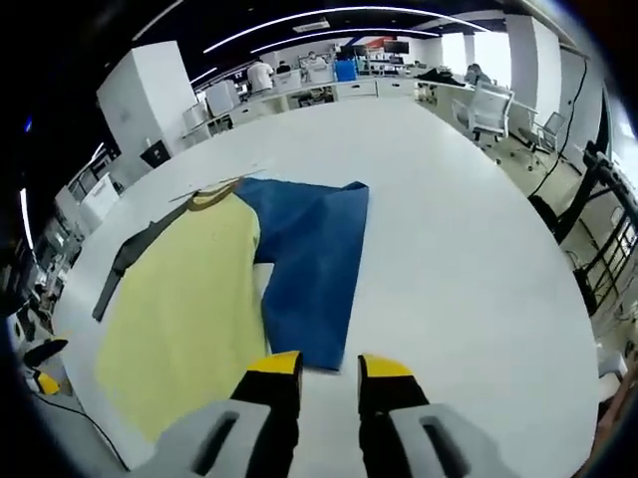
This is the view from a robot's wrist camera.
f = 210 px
more distant of the blue sleeve at [314, 265] / the spot at [409, 360]:
The blue sleeve at [314, 265].
more distant of the spot at [187, 410] / the spot at [505, 262]:
The spot at [505, 262].
more distant of the spot at [430, 358] / the spot at [364, 398]:
The spot at [430, 358].
more distant of the spot at [351, 372] / the spot at [248, 264]:
The spot at [248, 264].
